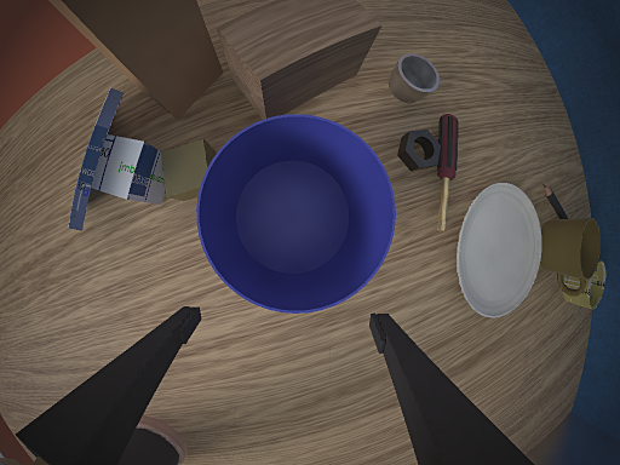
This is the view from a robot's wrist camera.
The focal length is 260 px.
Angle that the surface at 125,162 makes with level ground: 0 degrees
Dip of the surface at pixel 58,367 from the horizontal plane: 0 degrees
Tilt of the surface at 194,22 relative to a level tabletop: 90 degrees
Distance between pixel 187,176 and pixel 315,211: 4.7 in
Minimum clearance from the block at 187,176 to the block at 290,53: 2.2 in
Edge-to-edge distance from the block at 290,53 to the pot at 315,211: 1.4 in
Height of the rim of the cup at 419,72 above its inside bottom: 1.1 in
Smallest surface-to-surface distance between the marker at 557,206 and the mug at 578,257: 0.3 in
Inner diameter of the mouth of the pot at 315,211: 4.6 in
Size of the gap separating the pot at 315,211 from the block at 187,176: 0.6 in
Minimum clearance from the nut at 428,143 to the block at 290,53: 3.3 in
